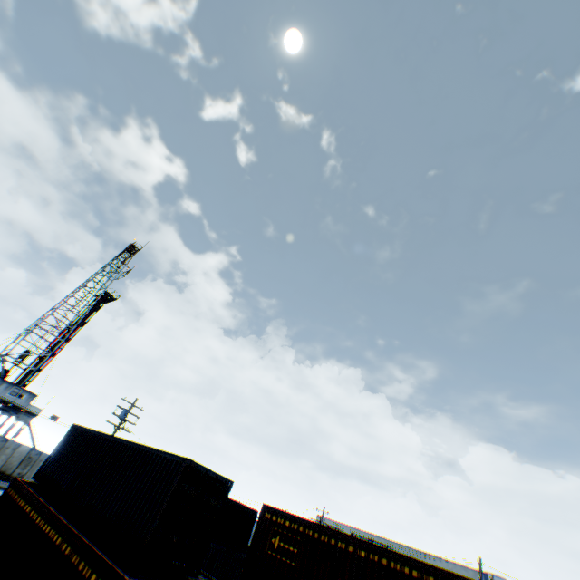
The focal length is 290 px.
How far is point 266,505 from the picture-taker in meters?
16.0

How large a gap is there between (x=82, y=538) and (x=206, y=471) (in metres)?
4.01

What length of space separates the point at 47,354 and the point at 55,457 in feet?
104

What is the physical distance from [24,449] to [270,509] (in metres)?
32.9

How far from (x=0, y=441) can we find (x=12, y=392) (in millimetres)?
5952

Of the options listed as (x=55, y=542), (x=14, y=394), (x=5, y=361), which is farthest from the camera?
(x=5, y=361)

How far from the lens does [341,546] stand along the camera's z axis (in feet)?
42.7

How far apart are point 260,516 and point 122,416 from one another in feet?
50.8

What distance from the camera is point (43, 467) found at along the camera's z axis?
16281 millimetres

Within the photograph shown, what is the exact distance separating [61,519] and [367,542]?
12.1 metres

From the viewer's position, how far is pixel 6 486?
2875 cm

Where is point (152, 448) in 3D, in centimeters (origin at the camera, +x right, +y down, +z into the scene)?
(-583, 672, 1232)

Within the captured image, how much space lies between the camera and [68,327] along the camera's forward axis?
46312 mm

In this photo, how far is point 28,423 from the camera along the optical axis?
36.1 metres

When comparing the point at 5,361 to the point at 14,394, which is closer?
the point at 14,394

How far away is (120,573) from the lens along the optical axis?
764 cm

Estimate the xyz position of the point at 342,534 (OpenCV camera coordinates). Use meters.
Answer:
(2.39, 11.18, 13.27)

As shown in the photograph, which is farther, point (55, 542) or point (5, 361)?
point (5, 361)

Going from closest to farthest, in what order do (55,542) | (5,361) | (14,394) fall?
(55,542)
(14,394)
(5,361)

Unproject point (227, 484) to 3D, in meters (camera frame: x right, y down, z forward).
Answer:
(-2.54, 7.96, 11.88)

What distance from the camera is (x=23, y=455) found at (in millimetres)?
31734

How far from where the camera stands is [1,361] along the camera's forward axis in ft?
121
